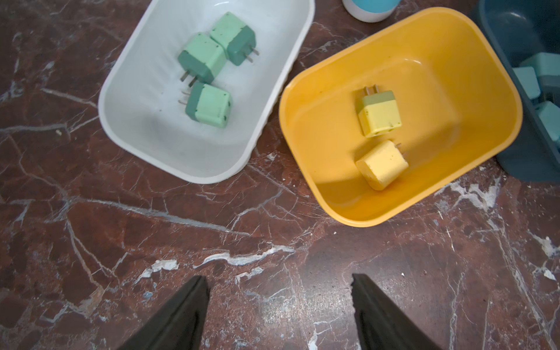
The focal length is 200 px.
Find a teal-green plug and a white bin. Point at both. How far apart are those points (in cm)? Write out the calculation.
Teal-green plug: at (232, 33), depth ≈ 24.7 cm
White bin: at (203, 153), depth ≈ 25.5 cm
Gap across the image ≈ 14.7 cm
Depth gap = 25.5 − 24.7 = 0.8 cm
Total distance = √(gap across the image² + depth gap²) = √(14.7² + 0.8²) = 14.7 cm
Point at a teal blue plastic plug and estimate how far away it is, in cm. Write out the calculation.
Pixel: (203, 59)
Edge pixels: (190, 75), (215, 42)
Apparent size = √((215 − 190)² + (75 − 42)²) = 41 px
Physical size ≈ 4.9 cm
Depth = focal length × physical size ÷ apparent size = 200 × 4.9 ÷ 41 = 23.9 cm
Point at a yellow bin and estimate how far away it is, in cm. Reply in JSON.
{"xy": [430, 59], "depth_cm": 26.5}
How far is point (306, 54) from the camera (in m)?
0.28
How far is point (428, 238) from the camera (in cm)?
25.5
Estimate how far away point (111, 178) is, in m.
0.25
